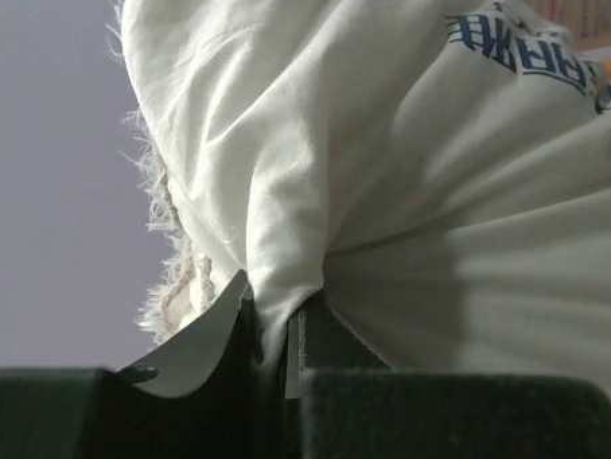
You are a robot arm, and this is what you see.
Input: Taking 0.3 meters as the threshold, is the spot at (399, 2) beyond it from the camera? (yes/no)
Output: no
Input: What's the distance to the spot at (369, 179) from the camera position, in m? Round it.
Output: 0.15 meters
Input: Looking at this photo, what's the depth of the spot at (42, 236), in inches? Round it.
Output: 24 inches
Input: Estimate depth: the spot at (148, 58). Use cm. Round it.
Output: 16 centimeters
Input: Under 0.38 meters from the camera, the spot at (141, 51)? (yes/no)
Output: yes
